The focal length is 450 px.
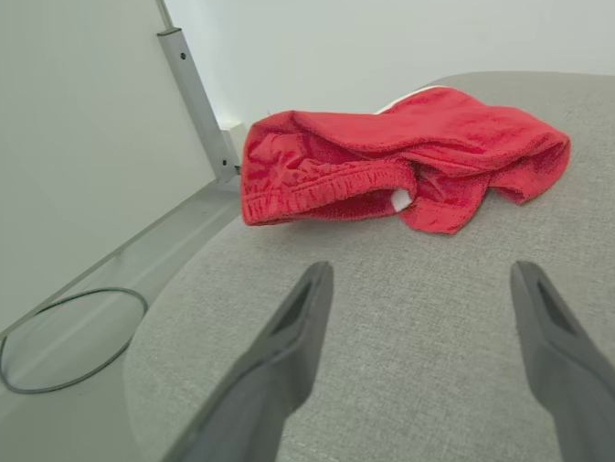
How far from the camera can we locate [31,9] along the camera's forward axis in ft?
2.362

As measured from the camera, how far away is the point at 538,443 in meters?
0.162

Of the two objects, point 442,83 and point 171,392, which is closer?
point 171,392

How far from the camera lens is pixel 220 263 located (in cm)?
32.4

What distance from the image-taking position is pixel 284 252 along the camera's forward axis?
304 mm

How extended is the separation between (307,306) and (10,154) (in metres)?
0.768

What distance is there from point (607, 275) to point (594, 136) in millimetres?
150

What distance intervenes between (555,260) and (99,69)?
78.6 cm

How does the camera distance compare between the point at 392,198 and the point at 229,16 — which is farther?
the point at 229,16

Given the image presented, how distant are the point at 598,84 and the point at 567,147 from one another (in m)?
0.192

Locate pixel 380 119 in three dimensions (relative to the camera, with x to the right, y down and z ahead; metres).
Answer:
(0.049, -0.075, 0.302)

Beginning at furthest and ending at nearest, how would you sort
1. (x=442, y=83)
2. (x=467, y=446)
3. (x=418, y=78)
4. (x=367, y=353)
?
1. (x=418, y=78)
2. (x=442, y=83)
3. (x=367, y=353)
4. (x=467, y=446)

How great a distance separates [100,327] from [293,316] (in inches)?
34.49

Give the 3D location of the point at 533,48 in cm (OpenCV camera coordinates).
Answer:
(31.4, -26.2, 58.9)

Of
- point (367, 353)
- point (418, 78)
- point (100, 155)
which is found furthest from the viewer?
point (100, 155)

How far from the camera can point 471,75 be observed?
0.537 m

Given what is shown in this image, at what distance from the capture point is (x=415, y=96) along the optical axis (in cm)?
36.3

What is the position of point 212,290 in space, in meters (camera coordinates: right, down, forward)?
(-0.060, 0.039, 0.307)

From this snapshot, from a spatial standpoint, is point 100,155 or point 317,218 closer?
point 317,218

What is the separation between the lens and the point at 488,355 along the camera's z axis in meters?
0.198

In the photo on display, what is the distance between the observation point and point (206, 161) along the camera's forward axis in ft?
3.233

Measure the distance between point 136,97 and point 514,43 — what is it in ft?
2.065

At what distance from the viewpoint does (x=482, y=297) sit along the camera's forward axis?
22.1cm
